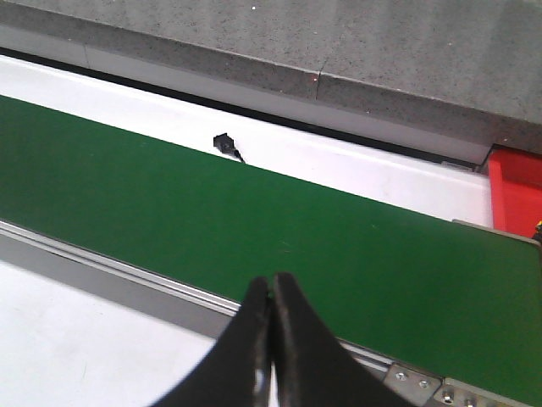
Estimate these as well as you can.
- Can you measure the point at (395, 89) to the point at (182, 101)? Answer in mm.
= 308
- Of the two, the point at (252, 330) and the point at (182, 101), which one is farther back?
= point at (182, 101)
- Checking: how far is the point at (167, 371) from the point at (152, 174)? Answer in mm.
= 176
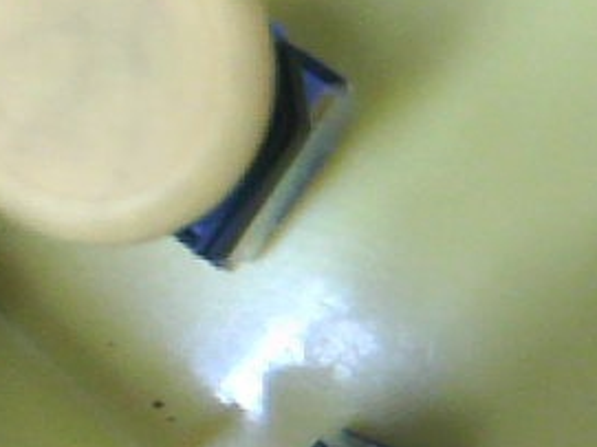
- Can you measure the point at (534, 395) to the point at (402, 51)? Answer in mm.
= 65
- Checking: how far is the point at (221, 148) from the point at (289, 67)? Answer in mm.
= 53
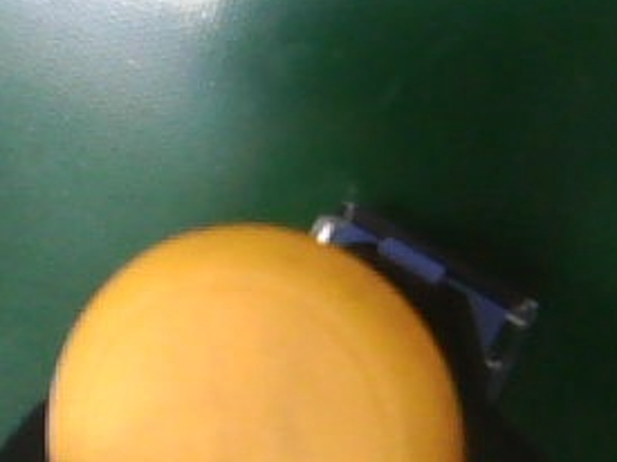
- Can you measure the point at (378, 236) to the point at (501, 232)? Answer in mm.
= 21
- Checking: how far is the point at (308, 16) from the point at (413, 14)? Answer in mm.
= 15
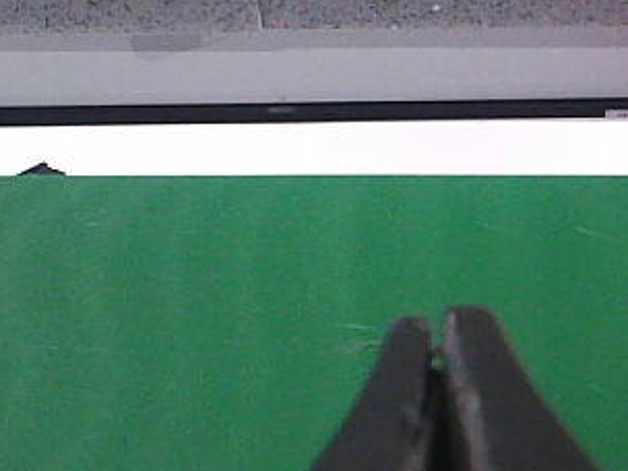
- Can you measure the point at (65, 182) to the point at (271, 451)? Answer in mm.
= 162
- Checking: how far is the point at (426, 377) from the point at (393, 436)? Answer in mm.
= 11
